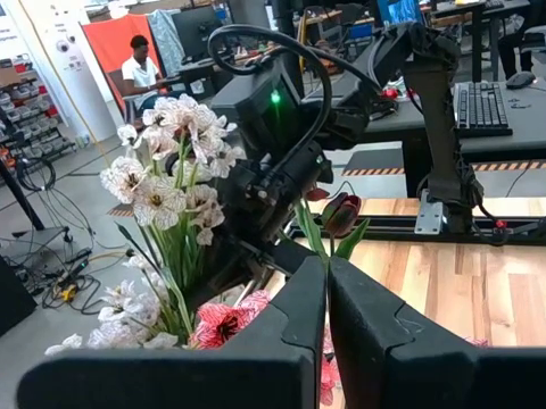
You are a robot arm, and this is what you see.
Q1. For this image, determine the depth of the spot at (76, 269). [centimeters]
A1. about 283.7 cm

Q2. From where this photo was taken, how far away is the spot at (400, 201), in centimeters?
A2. about 90.7 cm

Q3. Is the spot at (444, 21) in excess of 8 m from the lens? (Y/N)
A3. N

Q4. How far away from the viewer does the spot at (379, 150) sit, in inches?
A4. about 128.7 in

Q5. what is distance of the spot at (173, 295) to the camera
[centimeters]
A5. about 31.4 cm

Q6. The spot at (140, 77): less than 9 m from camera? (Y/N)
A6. Y

